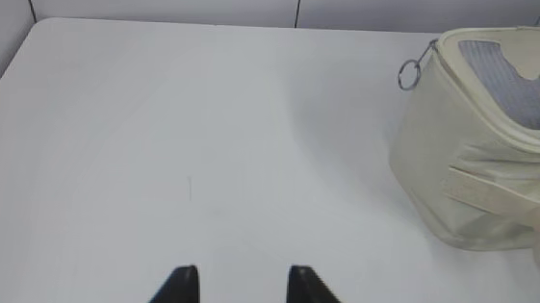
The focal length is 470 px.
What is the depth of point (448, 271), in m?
0.411
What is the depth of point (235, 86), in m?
0.588
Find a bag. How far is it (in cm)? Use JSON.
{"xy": [473, 157], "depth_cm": 36.4}
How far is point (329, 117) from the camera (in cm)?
55.0
